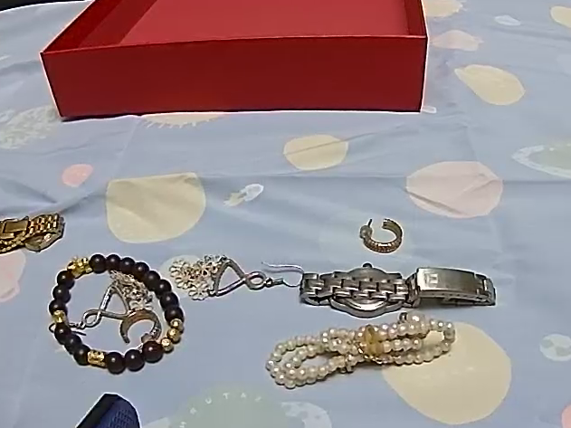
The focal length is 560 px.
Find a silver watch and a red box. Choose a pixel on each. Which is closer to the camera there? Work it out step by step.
Silver watch: pixel (363, 290), depth ≈ 22.5 cm
Red box: pixel (237, 24), depth ≈ 42.1 cm
Compare the depths: 22.5 < 42.1
Answer: silver watch
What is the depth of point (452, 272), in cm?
22.7
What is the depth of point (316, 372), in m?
0.195
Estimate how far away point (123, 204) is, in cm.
26.2
